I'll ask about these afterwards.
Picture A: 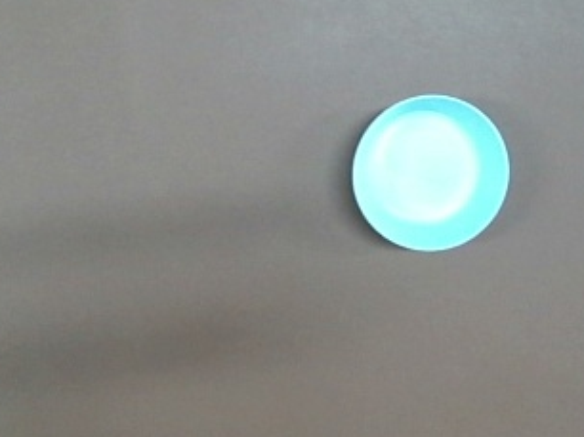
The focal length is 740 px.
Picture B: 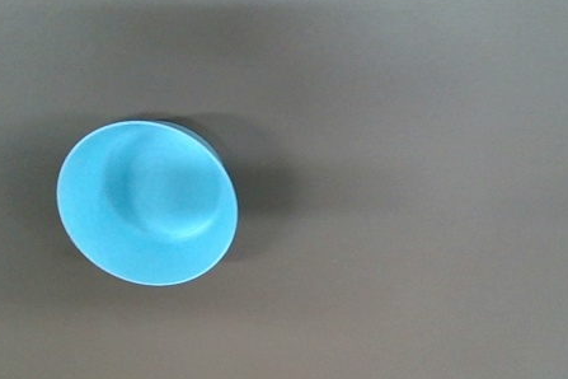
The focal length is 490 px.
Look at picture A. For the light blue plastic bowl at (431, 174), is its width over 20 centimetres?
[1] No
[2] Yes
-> [1] No
